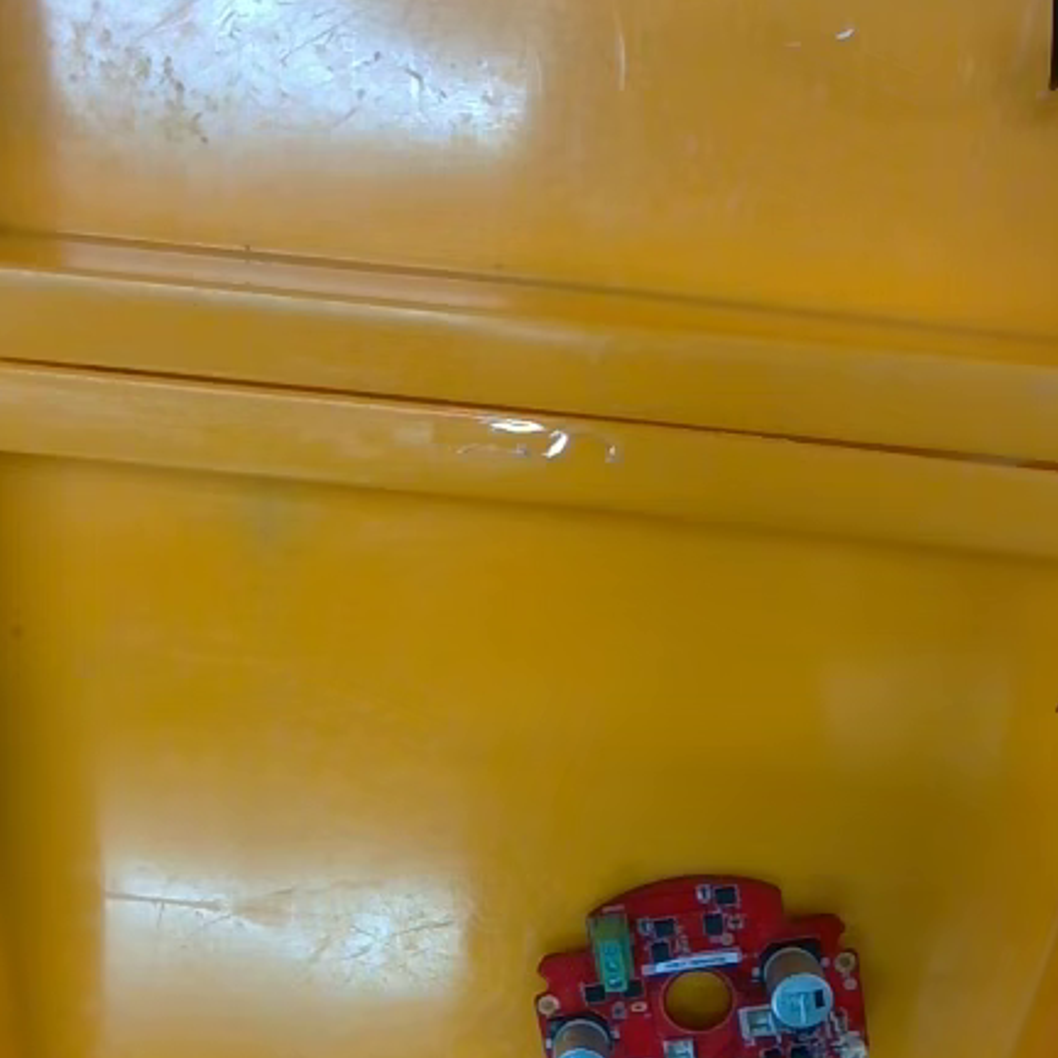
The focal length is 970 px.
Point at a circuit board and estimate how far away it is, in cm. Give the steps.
Pixel: (686, 1007)
Edge pixels: (544, 1042), (864, 996)
Size in pixels = sqrt((864 - 544)^2 + (1042 - 996)^2) = 323 px
Actual size ≈ 9.1 cm
Distance = focal length * actual size / size in pixels = 970 * 9.1 / 323 = 27.3 cm
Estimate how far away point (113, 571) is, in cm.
23.8
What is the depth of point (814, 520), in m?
0.165
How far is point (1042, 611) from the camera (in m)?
0.236
